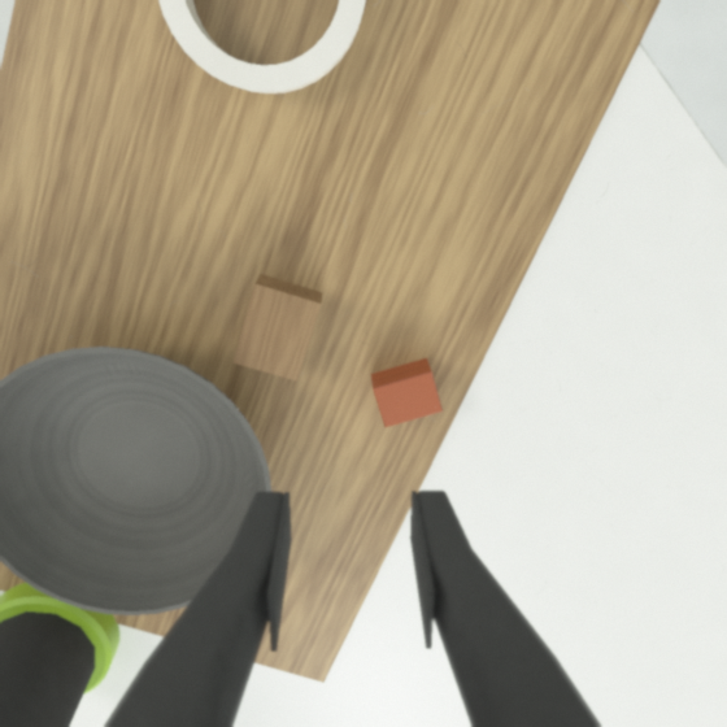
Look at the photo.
[request] How far away does the bowl at x=121, y=478 sit from the point where this was shot?
[reply] 42.7 centimeters
[request] Along the viewing direction, how far away is the block at x=278, y=327?
[reply] 37.3 centimeters
[request] Give the depth of the surface at x=557, y=491 relative to the camera.
[reply] 44.8 centimeters
